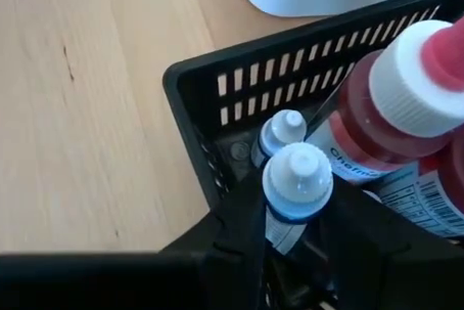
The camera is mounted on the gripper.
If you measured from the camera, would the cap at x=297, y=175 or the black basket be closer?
cap
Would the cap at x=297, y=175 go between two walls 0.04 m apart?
yes
